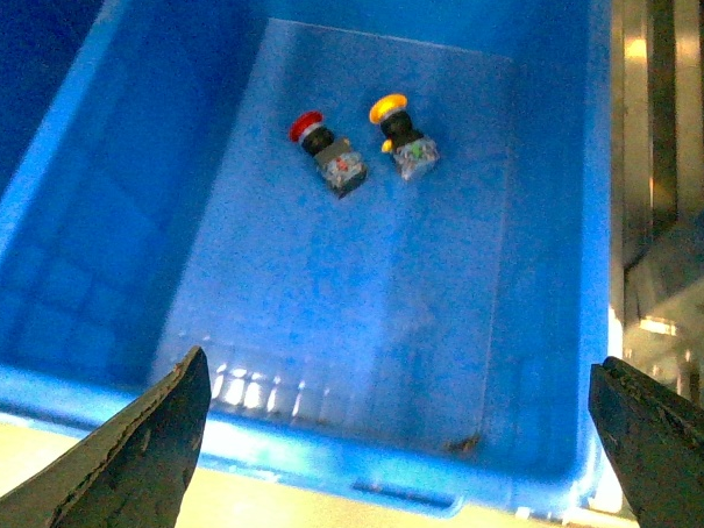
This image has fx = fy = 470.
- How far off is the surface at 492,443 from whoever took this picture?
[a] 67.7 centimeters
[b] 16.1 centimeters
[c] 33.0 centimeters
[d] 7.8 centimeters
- [c] 33.0 centimeters
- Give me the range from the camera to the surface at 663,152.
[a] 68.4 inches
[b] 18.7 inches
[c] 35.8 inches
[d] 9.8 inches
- [b] 18.7 inches
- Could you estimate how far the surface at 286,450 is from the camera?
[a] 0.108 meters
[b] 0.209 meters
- [b] 0.209 meters
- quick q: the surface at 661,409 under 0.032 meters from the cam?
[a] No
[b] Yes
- [a] No
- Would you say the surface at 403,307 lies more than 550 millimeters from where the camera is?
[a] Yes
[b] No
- [b] No
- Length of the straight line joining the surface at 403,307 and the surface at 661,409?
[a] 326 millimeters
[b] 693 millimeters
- [a] 326 millimeters
